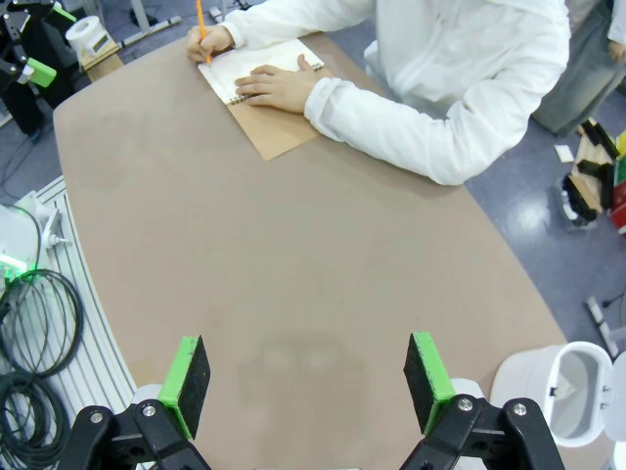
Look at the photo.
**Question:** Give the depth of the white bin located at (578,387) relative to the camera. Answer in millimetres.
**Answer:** The depth is 383 millimetres.

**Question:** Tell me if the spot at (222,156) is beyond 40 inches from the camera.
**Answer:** Nope

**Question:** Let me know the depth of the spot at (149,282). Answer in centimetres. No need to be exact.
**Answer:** Around 48 centimetres.

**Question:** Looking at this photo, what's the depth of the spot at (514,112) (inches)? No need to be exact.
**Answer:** Close to 18 inches.

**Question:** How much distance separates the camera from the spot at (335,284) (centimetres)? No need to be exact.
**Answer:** Depth: 49 centimetres.

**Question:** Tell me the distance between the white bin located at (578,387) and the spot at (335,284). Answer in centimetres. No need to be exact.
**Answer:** That's roughly 40 centimetres.

